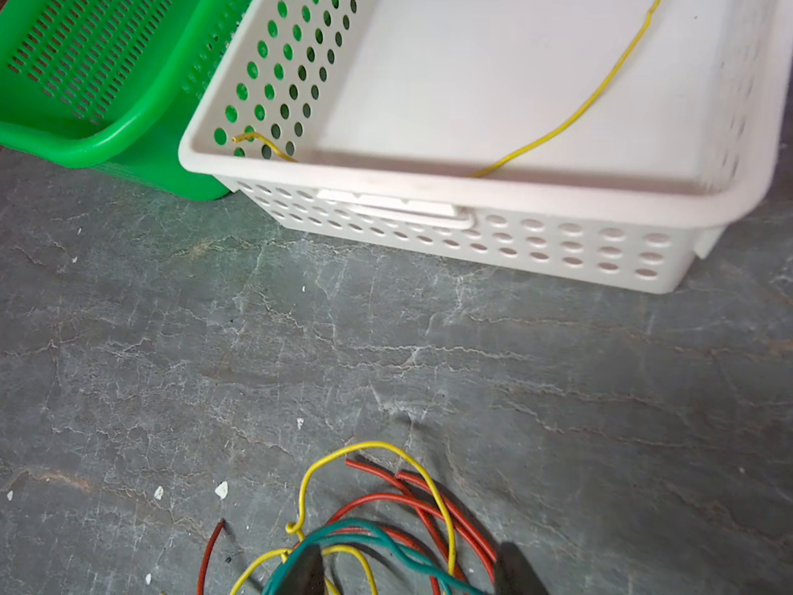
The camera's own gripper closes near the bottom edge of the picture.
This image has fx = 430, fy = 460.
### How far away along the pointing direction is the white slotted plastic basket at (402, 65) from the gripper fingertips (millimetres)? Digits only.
285

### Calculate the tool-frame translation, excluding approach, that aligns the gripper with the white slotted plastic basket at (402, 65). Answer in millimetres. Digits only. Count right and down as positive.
[-2, -108]

